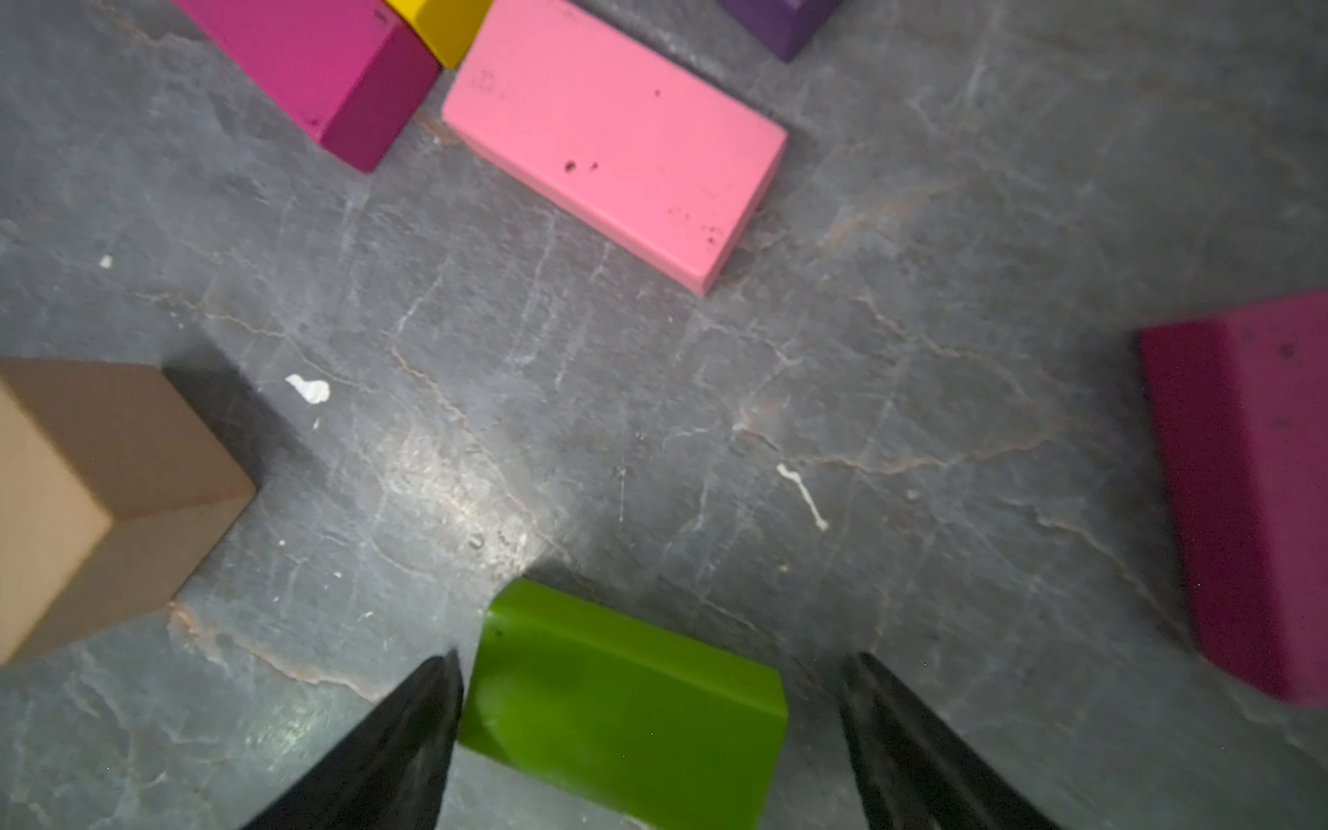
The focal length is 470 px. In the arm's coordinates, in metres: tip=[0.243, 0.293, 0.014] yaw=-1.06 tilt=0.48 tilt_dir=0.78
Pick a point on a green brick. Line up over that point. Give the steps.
Green brick: at (626, 712)
Where the gripper would land: (653, 678)
Offset right in the image ≈ -0.004 m
Offset up in the image ≈ -0.003 m
Image right, in the arm's axes = (cos(yaw), sin(yaw)) = (cos(-1.06), sin(-1.06)) = (0.489, -0.872)
Image up, in the arm's axes = (-sin(yaw), cos(yaw)) = (0.872, 0.489)
Move = offset right · image right + offset up · image up = -0.004 · (0.489, -0.872) + (-0.003) · (0.872, 0.489) = (-0.005, 0.002) m
Target = tip + move = (0.243, 0.293) + (-0.005, 0.002) = (0.238, 0.295) m
Length of the move = √((-0.005)² + 0.002²) = 0.005 m
Already lined up (within 0.02 m)? 0.005 < 0.02, so yes
